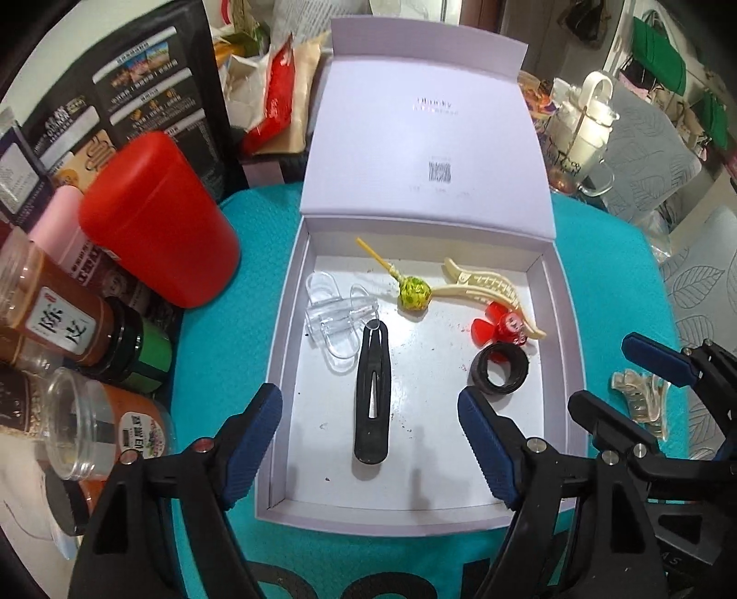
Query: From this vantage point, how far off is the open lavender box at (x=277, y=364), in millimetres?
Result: Roughly 177 millimetres
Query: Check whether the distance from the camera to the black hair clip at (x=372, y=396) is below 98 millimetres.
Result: No
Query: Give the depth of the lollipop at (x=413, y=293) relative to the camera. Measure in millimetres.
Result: Roughly 219 millimetres
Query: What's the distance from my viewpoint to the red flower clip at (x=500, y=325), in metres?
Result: Roughly 0.210 metres
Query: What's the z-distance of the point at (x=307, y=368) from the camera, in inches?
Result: Roughly 8.6 inches
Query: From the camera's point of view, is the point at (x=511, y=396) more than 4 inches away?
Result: Yes
